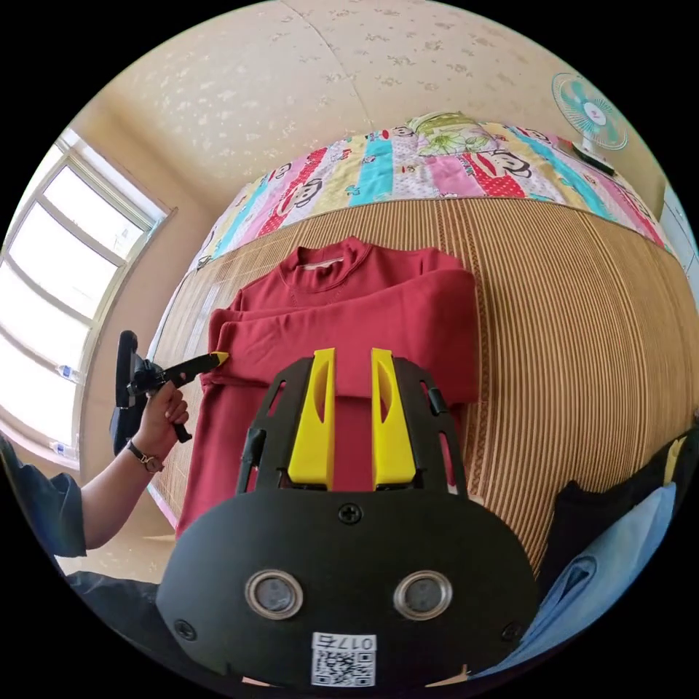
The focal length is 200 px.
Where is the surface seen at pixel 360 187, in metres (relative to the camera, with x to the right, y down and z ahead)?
(0.042, -0.527, 0.517)

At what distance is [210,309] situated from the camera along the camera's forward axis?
1.945ft

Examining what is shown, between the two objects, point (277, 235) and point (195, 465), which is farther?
point (277, 235)

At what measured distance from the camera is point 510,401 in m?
0.219

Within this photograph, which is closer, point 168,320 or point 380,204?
point 380,204

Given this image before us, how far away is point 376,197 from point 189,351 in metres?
0.746

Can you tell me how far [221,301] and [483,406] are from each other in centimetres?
71.8

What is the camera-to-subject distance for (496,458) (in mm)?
204

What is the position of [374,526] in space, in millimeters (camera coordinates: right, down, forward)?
(7, 45, 42)

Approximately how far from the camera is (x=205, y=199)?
3.827 feet

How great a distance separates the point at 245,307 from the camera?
1.540ft

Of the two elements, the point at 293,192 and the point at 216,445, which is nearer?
the point at 216,445

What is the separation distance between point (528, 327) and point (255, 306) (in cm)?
55.0

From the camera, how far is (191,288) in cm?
76.5

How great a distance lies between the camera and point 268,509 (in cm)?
4.5

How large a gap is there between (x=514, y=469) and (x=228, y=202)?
211.5cm

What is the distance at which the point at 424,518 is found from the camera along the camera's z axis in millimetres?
43

